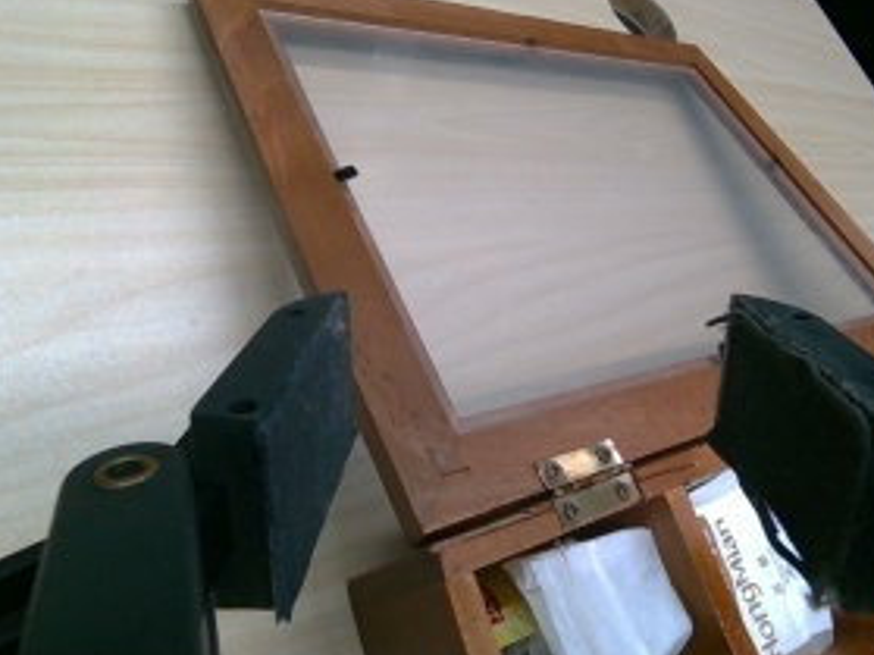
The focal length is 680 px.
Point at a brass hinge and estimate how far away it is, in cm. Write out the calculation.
Position in the image: (587, 474)
Opposite edges: (577, 450), (602, 514)
Span in pixels = √((602 − 577)² + (514 − 450)²) = 69 px
Physical span ≈ 1.5 cm
Depth = focal length × physical span / span in pixels = 680 × 1.5 / 69 = 14.8 cm
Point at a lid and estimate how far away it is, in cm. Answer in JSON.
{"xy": [540, 189], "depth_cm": 26.9}
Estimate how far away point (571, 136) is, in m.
0.295
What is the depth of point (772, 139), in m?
0.328
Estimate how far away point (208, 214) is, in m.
0.192
